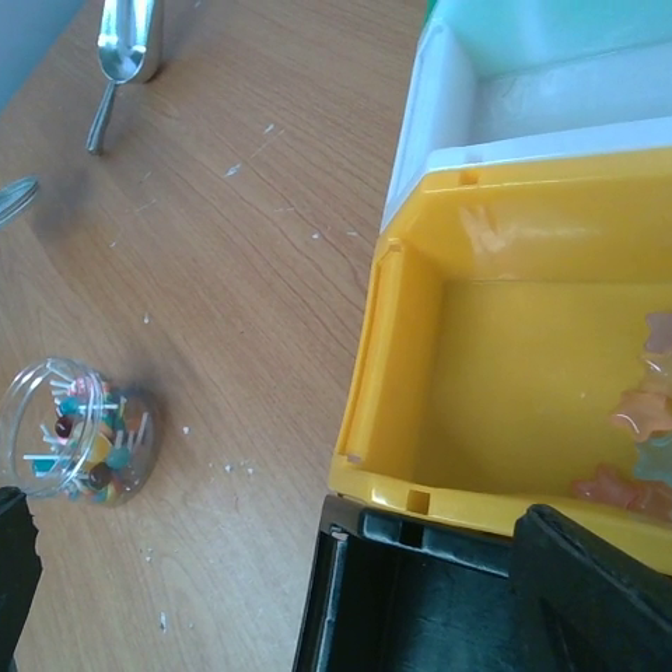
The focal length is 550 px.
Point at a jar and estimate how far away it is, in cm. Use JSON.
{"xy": [76, 437], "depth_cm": 31.4}
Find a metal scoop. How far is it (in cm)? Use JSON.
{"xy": [128, 42], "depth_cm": 47.4}
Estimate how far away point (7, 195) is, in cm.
45.0
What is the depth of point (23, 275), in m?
0.505
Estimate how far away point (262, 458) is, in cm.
29.7
